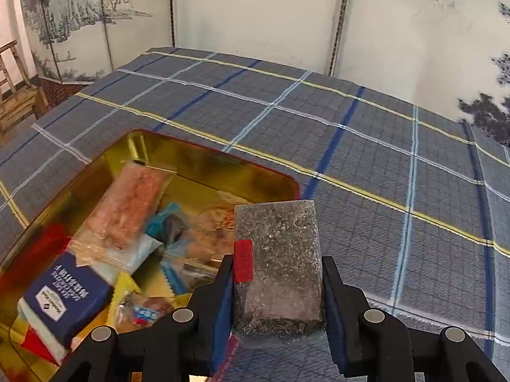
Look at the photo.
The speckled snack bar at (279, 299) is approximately 0.028m in width.
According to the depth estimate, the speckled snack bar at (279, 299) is 0.094m from the camera.
